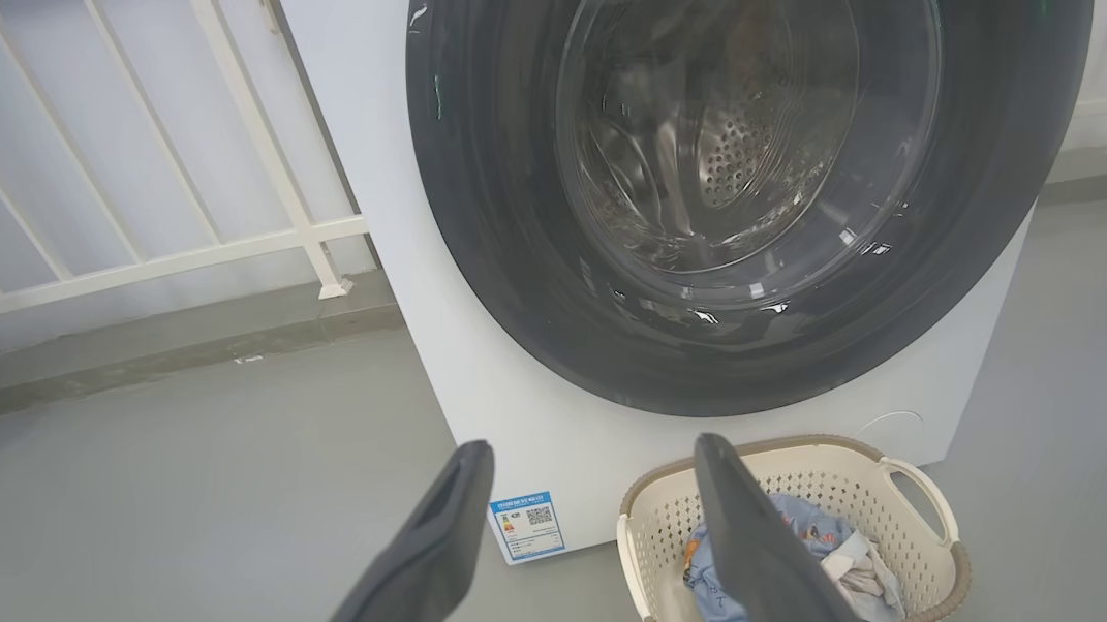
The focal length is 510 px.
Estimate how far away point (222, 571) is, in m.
0.660
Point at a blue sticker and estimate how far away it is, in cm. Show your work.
Position in the image: (523, 515)
Edges: (501, 532), (556, 519)
Apparent span = √((556 − 501)² + (532 − 519)²) = 57 px
Actual span ≈ 6.1 cm
Distance = focal length × actual span ÷ apparent span = 510 × 6.1 ÷ 57 = 54.6 cm
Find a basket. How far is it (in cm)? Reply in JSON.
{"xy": [822, 468], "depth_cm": 55.5}
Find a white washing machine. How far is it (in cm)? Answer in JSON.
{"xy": [694, 189], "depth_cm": 45.1}
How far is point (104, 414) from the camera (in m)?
1.034
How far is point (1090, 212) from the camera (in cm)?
124.6
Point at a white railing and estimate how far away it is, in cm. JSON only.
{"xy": [307, 234], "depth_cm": 103.3}
